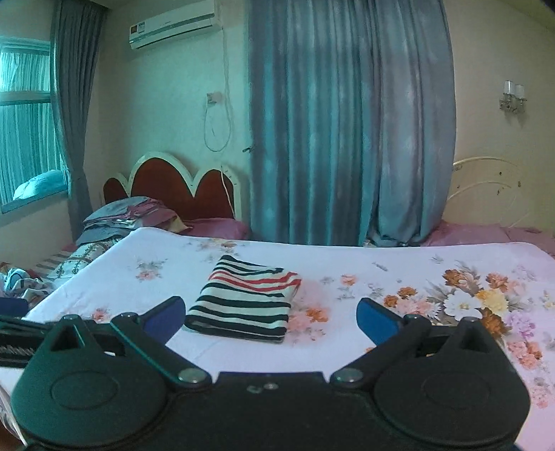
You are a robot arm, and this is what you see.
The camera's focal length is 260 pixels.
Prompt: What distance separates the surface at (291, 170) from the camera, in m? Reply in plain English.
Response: Seen from the camera, the surface at (291, 170) lies at a depth of 1.821 metres.

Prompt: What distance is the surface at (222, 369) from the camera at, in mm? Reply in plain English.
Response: From the lens, the surface at (222, 369) is about 421 millimetres away.

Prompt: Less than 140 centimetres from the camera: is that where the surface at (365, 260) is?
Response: Yep.

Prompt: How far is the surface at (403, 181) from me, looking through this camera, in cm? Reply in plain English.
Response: The distance from the camera to the surface at (403, 181) is 164.6 centimetres.

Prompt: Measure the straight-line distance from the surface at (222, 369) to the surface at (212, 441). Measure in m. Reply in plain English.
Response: A string stretched from the surface at (222, 369) to the surface at (212, 441) would measure 0.451 metres.

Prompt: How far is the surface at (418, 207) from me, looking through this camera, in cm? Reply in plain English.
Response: In this image, the depth of the surface at (418, 207) is roughly 168.3 centimetres.

